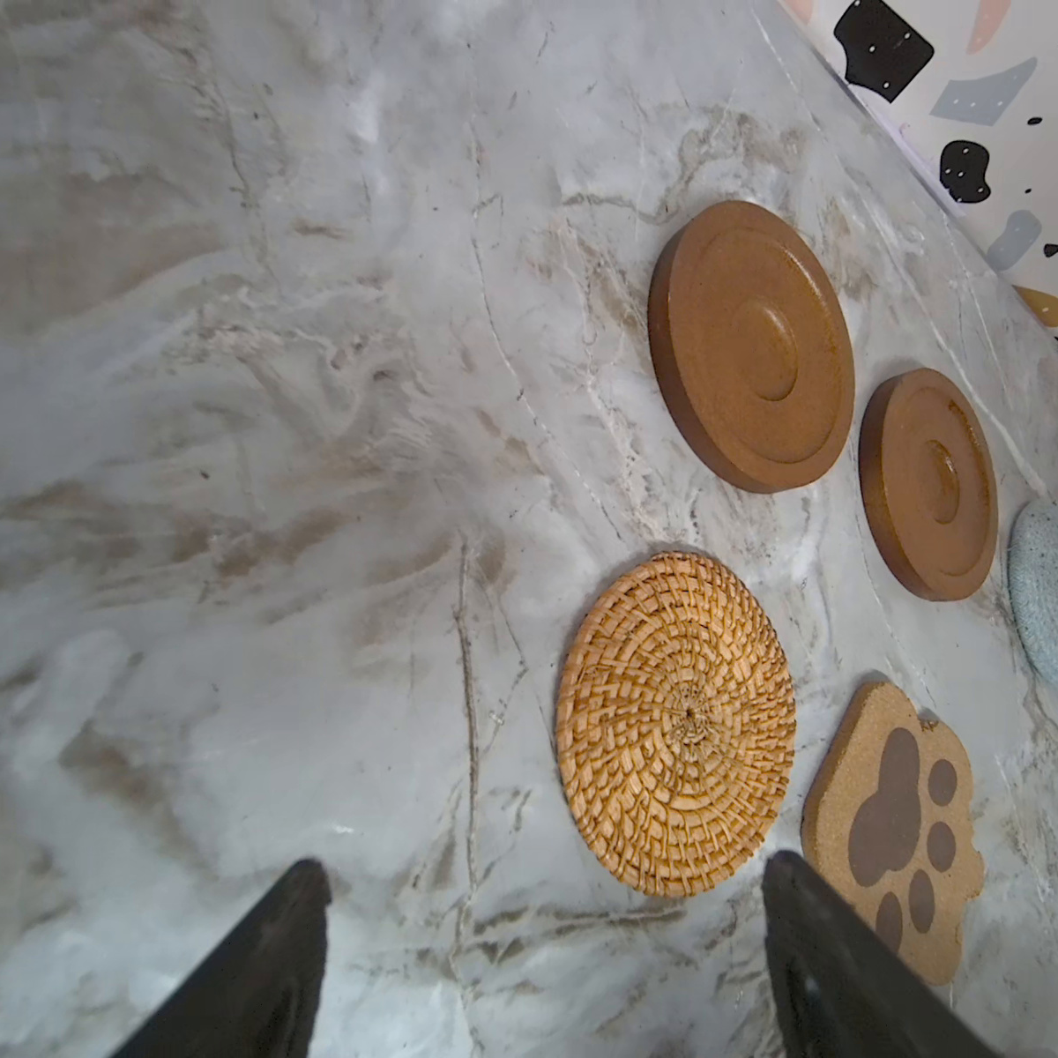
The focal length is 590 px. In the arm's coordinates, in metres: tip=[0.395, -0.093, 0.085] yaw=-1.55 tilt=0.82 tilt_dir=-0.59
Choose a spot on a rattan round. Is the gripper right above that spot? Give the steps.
Rattan round: at (674, 725)
Where the gripper would land: (399, 798)
Error right in the image ≈ 0.090 m
Error up in the image ≈ 0.013 m
Image right, in the arm's axes = (cos(yaw), sin(yaw)) = (cos(-1.55), sin(-1.55)) = (0.021, -1.000)
Image up, in the arm's axes = (-sin(yaw), cos(yaw)) = (1.000, 0.021)
Move = error right · image right + error up · image up = 0.090 · (0.021, -1.000) + 0.013 · (1.000, 0.021) = (0.015, -0.090) m
New position = tip + move = (0.395, -0.093) + (0.015, -0.090) = (0.410, -0.183) m
Distance to move = √(0.015² + (-0.090)²) = 0.091 m
Lined up (within 0.02 m)? 0.091 ≥ 0.02, so no
